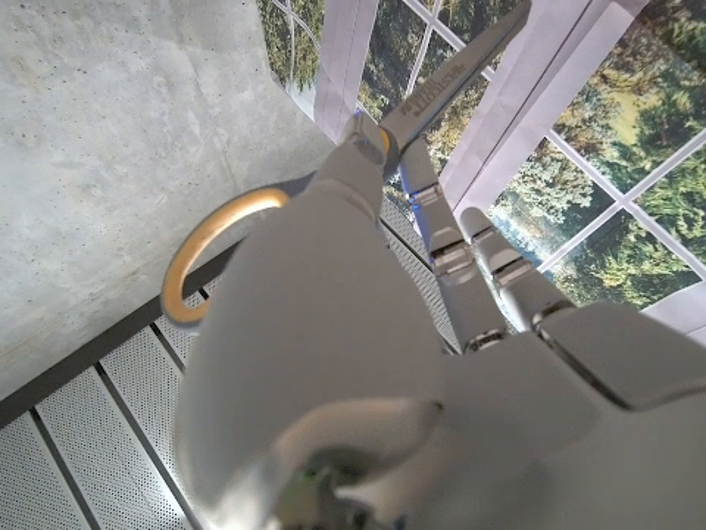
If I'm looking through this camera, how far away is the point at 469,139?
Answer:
Approximately 47.8 cm
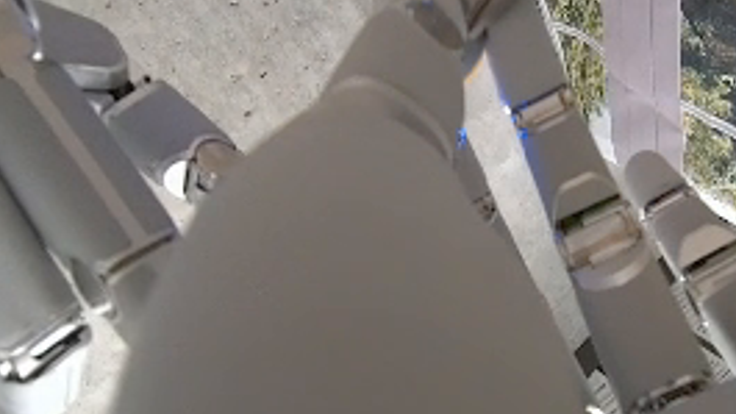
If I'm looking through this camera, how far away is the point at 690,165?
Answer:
Approximately 67.8 cm
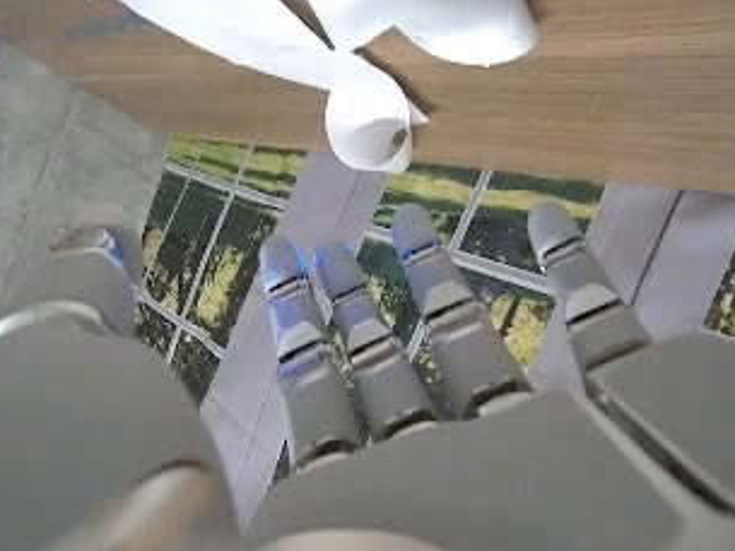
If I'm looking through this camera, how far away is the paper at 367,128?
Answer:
Approximately 47.7 cm
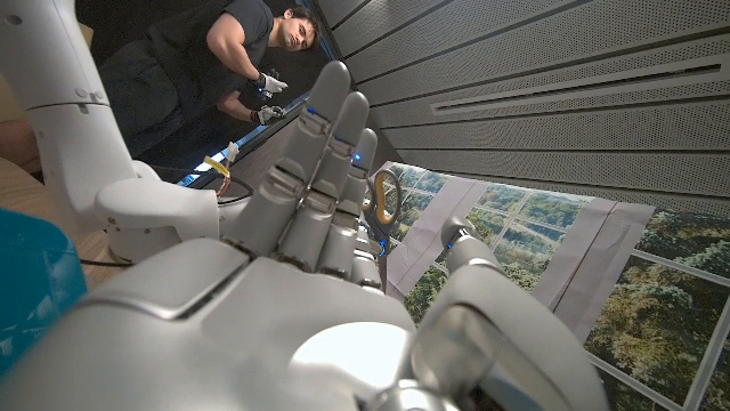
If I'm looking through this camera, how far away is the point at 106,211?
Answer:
Approximately 23.8 cm
